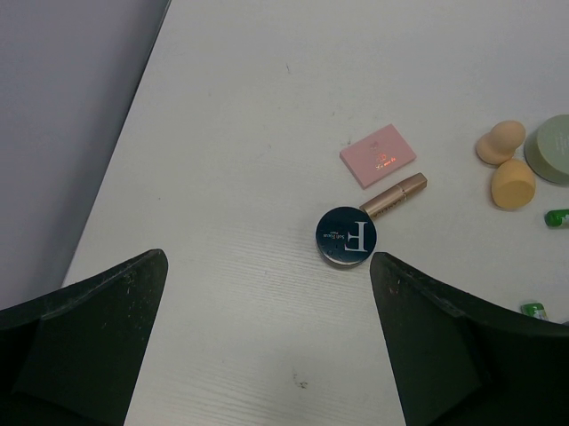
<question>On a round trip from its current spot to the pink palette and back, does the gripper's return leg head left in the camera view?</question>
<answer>yes</answer>
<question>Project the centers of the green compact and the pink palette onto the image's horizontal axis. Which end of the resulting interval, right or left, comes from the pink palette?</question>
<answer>left</answer>
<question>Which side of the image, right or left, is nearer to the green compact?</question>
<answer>right</answer>
